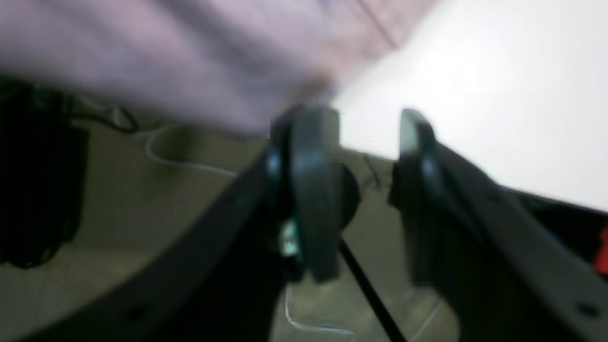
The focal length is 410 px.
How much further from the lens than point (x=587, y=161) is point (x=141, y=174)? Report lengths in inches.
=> 27.2
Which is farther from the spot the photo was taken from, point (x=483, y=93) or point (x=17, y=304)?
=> point (x=17, y=304)
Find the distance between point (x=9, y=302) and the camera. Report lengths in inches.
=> 34.9
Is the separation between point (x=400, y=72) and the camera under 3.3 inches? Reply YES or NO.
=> NO.
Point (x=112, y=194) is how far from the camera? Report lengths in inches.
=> 33.7
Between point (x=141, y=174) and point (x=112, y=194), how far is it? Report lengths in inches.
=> 2.6
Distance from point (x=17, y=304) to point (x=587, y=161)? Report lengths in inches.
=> 40.4
